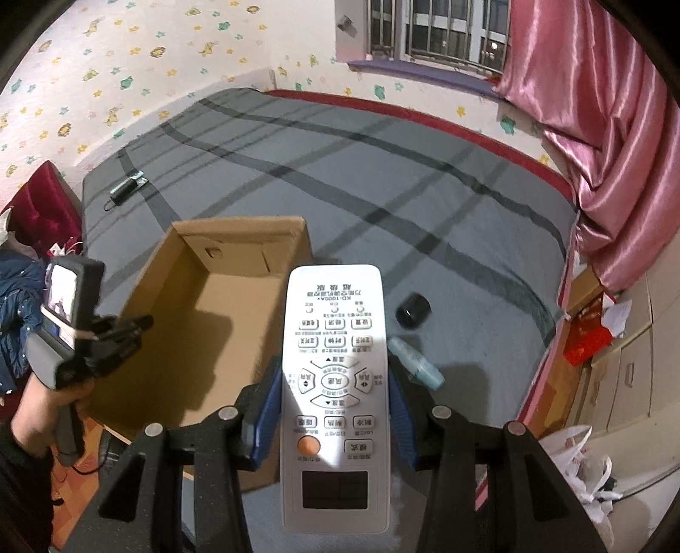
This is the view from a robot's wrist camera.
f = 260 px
Question: Is the camera more than 900 millimeters away from the spot at [405, 269]?
Answer: no

Question: Can the camera see the remote control right now?
Answer: yes

Question: Is distance camera to the cardboard box near [238, 255] smaller than 910 millimeters?
Answer: yes

Question: Next: the spot at [416, 336] or the turquoise bottle, which is closer to the camera?
Answer: the turquoise bottle

